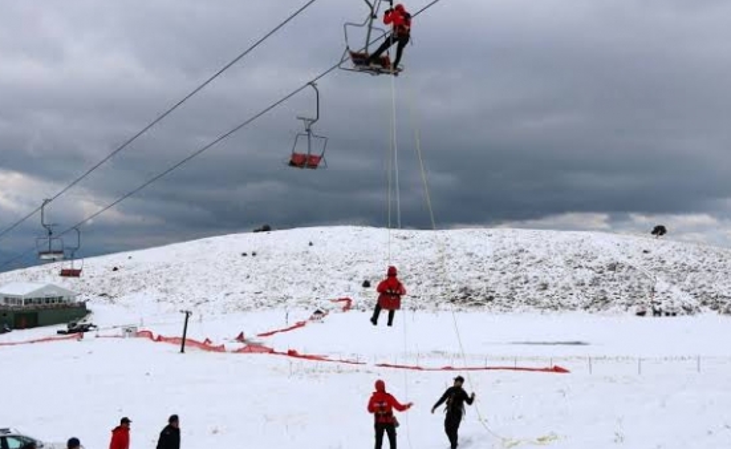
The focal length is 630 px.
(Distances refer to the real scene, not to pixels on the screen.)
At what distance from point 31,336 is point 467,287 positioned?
42964mm

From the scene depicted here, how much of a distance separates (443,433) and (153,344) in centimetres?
2758

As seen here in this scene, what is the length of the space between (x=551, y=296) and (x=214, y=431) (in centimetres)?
4969

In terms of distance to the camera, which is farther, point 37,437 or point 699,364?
point 699,364

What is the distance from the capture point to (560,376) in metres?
27.1

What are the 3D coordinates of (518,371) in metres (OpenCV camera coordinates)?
(7.01, 6.75, 29.25)

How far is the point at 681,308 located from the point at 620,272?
12396 millimetres

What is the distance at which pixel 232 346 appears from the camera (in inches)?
1640

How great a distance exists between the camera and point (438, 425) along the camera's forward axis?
18.9 m

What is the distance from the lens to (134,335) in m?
45.9

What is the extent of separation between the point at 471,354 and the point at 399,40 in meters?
29.6

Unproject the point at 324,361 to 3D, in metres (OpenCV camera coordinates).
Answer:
(-2.20, 7.33, 33.70)

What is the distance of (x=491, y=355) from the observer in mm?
38359

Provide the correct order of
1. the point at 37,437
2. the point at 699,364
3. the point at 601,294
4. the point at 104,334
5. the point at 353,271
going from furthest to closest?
the point at 353,271, the point at 601,294, the point at 104,334, the point at 699,364, the point at 37,437

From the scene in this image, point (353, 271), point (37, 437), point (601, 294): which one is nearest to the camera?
point (37, 437)

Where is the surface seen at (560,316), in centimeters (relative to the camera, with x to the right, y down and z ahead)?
(1723, 817, 5637)

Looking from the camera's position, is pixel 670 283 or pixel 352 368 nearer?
pixel 352 368

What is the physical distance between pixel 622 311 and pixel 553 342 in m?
16.9

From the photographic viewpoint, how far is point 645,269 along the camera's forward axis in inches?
2830

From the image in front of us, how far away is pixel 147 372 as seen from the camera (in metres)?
30.8

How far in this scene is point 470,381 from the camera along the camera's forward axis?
84.8 feet

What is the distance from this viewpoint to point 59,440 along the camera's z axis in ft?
67.6

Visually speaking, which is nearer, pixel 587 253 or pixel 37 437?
pixel 37 437
